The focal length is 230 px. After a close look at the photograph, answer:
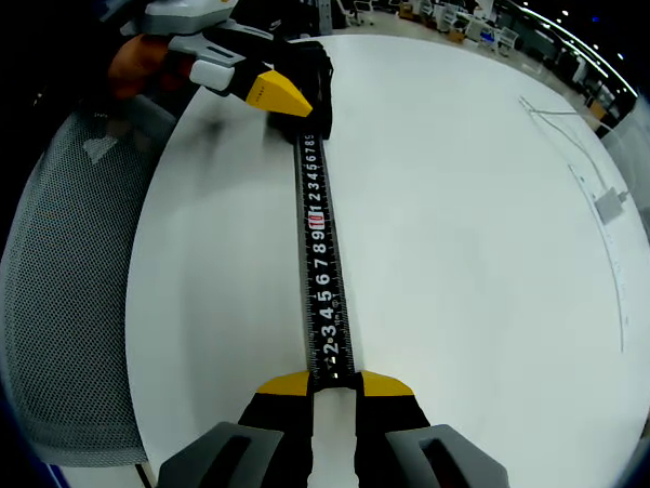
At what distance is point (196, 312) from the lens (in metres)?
0.140

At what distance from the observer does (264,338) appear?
131 mm

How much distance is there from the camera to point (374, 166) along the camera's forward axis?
171 mm

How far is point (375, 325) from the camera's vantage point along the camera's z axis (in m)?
0.128

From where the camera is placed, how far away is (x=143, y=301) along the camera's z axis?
0.147 metres

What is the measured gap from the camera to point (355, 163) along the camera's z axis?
0.173m

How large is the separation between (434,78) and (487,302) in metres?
0.288

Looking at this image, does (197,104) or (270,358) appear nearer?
(270,358)

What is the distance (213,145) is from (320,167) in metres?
0.128

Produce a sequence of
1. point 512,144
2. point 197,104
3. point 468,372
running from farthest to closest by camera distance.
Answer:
point 197,104
point 512,144
point 468,372

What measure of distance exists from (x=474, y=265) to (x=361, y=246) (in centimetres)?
8.2

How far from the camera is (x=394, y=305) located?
13.1 centimetres

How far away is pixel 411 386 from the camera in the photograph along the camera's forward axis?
0.364 ft

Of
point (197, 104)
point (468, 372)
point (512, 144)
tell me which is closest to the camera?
point (468, 372)

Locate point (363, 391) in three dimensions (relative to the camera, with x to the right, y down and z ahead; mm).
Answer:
(16, 61, 80)

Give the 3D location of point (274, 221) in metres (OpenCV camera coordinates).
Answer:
(-0.036, -0.016, 0.160)

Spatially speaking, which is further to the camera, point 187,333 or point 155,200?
point 155,200

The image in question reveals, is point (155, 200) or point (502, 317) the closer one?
point (502, 317)

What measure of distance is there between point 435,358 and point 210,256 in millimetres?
169

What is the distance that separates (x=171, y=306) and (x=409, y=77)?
1.171 ft

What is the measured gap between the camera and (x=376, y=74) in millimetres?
229

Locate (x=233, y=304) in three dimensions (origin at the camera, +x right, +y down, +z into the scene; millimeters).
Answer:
(-62, 39, 140)

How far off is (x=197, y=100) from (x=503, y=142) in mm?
413
